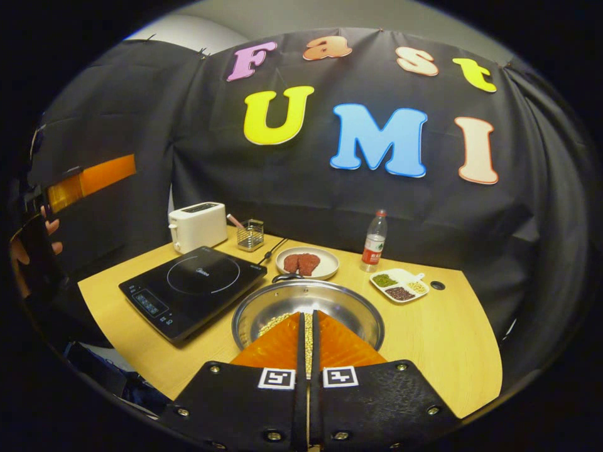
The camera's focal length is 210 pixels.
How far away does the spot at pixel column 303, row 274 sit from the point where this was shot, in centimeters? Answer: It's 57.9 centimeters away.
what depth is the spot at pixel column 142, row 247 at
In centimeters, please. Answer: The camera is 102.6 centimeters from the spot at pixel column 142, row 247.
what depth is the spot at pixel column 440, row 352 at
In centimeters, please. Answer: Approximately 26.5 centimeters.
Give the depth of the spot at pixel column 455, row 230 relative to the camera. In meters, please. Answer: 0.589 meters or so.
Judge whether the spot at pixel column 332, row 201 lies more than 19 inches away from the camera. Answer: Yes
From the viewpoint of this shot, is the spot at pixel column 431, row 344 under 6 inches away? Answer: No
